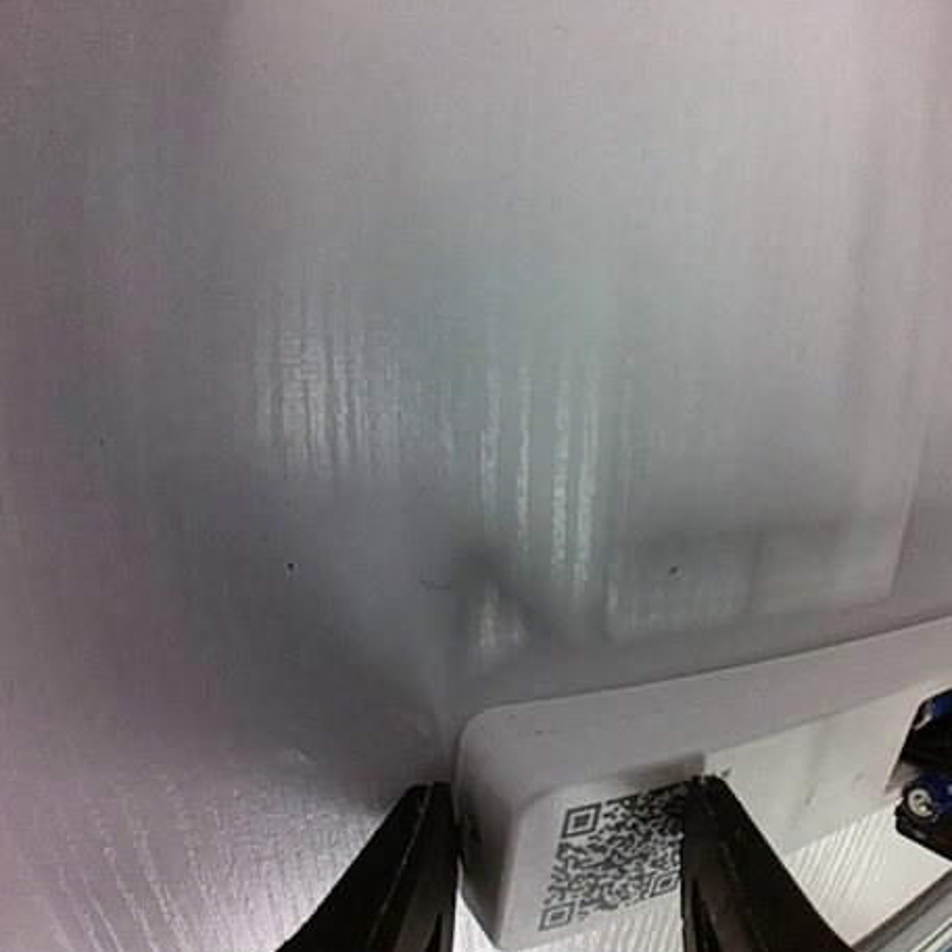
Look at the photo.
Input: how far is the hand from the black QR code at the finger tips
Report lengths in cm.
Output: 0.9 cm
